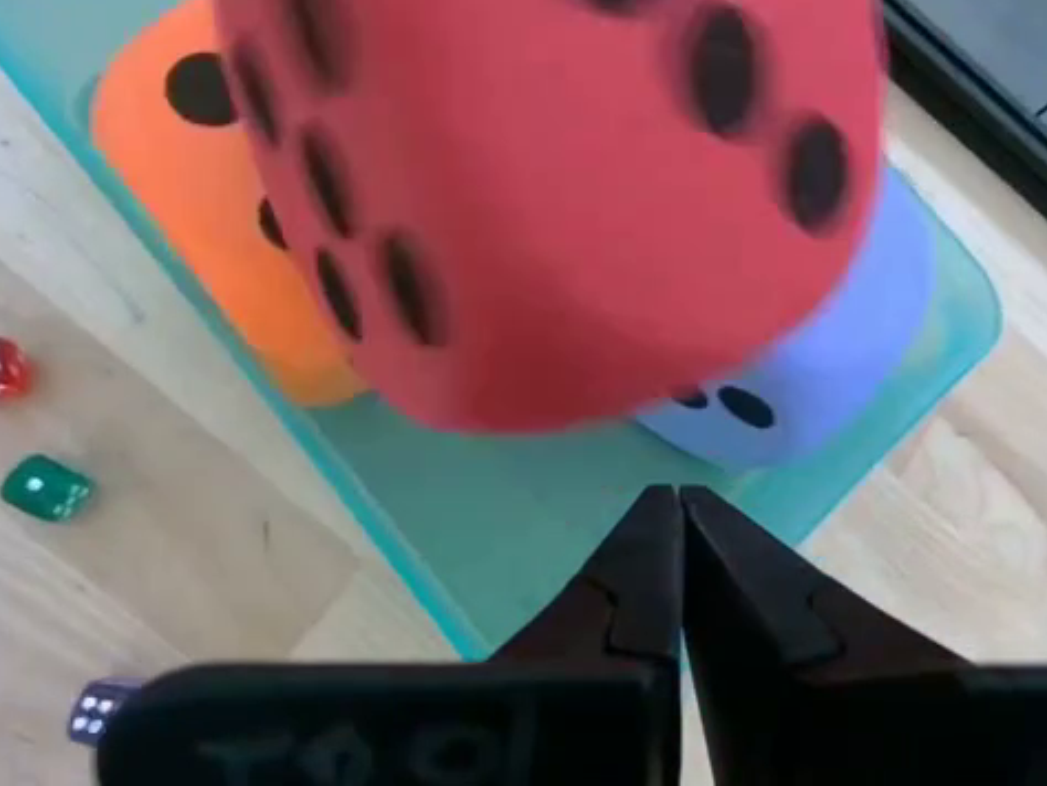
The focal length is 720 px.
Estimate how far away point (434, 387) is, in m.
0.112
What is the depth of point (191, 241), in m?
0.152
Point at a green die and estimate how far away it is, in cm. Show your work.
Pixel: (49, 491)
Edges: (33, 516), (59, 465)
Apparent size = √((59 − 33)² + (516 − 465)²) = 57 px
True size ≈ 1.4 cm
Depth = focal length × true size ÷ apparent size = 720 × 1.4 ÷ 57 = 17.7 cm
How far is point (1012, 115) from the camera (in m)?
0.338
